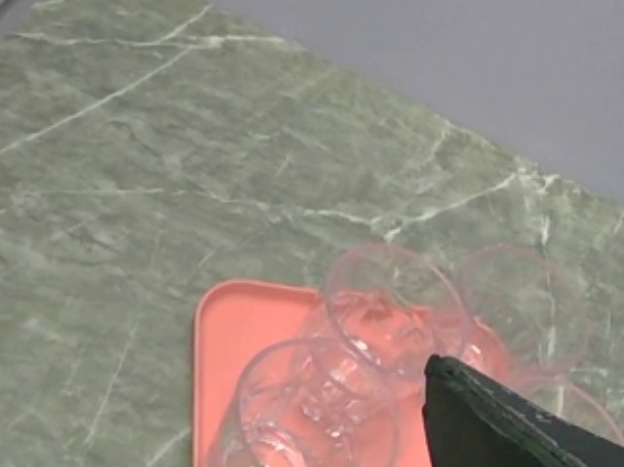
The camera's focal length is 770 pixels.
**Can you see whether pixel column 138, row 232 or pixel column 140, row 450 is farther from the camera?**
pixel column 138, row 232

**Can you see whether pixel column 142, row 254 or pixel column 311, row 81 is farther from the camera?**
pixel column 311, row 81

**Can you see whether pixel column 413, row 101 or pixel column 171, row 130 is farther from the camera?**
pixel column 413, row 101

